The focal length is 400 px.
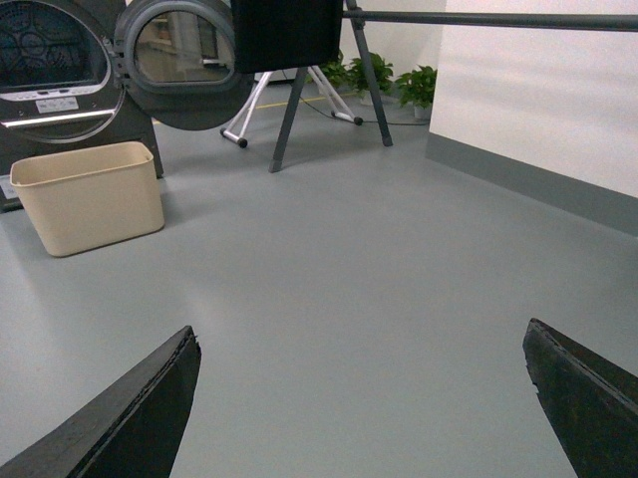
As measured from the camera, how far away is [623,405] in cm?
7.0

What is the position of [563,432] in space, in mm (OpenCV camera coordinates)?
(52, 41, 84)

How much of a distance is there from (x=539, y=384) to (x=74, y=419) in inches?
3.92

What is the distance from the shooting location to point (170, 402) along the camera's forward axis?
0.275ft

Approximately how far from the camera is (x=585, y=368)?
79 millimetres

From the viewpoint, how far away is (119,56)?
1255 millimetres

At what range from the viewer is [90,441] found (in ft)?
0.208

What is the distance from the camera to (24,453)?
6.3cm

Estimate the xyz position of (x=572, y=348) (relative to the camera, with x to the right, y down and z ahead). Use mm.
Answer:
(55, 23, 86)

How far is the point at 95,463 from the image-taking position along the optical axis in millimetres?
62

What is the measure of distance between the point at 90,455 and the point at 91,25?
1.501m

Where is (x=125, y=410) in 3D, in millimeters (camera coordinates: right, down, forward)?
(-35, 30, 70)

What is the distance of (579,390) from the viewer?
80 mm

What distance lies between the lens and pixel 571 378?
0.268ft
